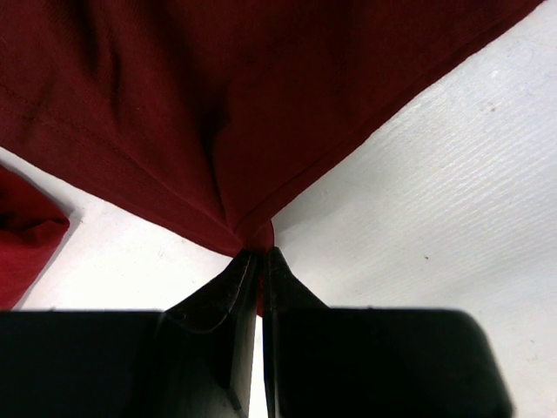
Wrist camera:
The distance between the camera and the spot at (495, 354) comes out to 199 mm.
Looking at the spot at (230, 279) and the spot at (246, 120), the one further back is the spot at (246, 120).
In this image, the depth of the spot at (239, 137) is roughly 126 mm.
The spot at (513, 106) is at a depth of 115 mm.
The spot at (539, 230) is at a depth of 144 mm.
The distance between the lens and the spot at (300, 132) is 123 mm.
